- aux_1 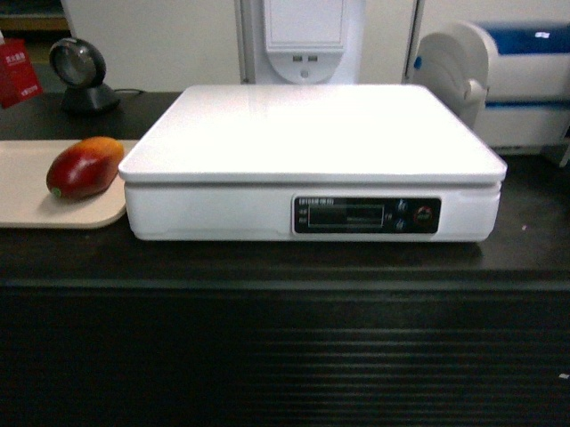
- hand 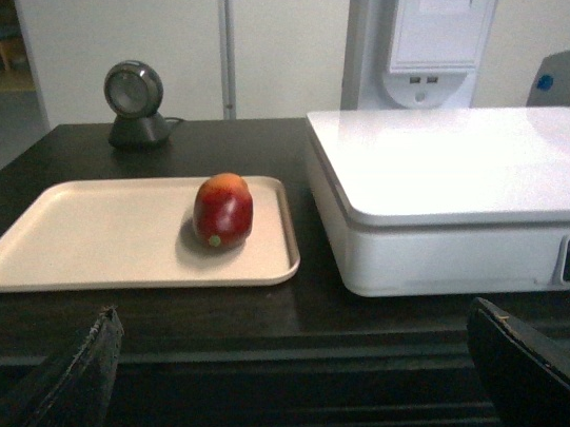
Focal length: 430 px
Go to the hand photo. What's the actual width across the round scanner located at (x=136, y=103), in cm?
8.5 centimeters

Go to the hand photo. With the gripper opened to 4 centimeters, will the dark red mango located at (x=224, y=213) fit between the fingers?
no

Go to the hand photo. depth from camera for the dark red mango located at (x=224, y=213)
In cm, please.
40.0 centimeters

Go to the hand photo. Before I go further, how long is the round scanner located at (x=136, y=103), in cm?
13.2 centimeters

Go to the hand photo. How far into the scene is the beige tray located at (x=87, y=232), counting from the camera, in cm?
46.4 centimeters

